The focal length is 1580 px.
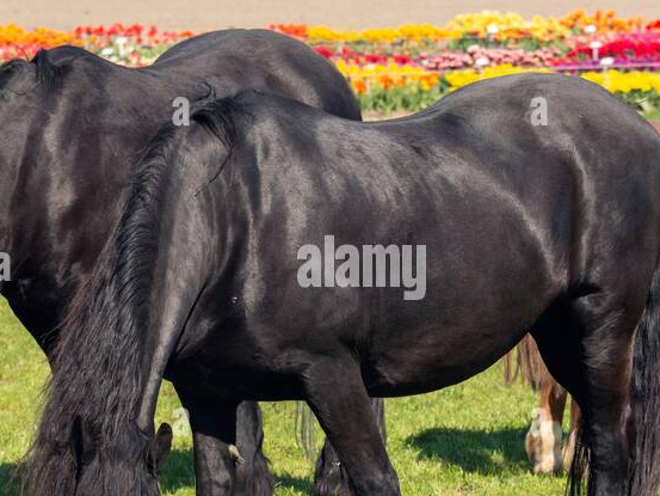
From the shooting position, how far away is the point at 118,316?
5906mm

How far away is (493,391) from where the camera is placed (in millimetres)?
11869

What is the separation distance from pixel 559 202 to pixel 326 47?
22322 mm

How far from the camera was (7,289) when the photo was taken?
7.99 m

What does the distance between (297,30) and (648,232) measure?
2385cm

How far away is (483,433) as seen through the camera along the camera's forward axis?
10.9 metres

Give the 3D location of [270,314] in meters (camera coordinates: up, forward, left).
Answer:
(-0.27, 6.38, 0.24)

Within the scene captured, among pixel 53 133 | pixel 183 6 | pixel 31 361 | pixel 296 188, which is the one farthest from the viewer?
pixel 183 6

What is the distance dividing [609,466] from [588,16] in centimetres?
2722

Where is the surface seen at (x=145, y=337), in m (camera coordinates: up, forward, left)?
(-0.34, 5.95, 0.70)

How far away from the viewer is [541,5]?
50.0 m

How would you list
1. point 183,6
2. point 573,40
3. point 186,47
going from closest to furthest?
point 186,47
point 573,40
point 183,6

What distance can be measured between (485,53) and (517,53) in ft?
1.81

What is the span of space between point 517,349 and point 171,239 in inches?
173

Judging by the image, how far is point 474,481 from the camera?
32.1ft

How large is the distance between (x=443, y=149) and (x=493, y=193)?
29 cm

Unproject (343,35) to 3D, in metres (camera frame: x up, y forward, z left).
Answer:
(4.22, 31.62, -0.27)

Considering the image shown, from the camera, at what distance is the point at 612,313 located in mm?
7414

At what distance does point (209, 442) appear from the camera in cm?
697

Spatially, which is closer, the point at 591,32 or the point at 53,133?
the point at 53,133

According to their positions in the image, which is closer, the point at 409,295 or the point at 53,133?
the point at 409,295

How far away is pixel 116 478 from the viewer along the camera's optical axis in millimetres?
5698
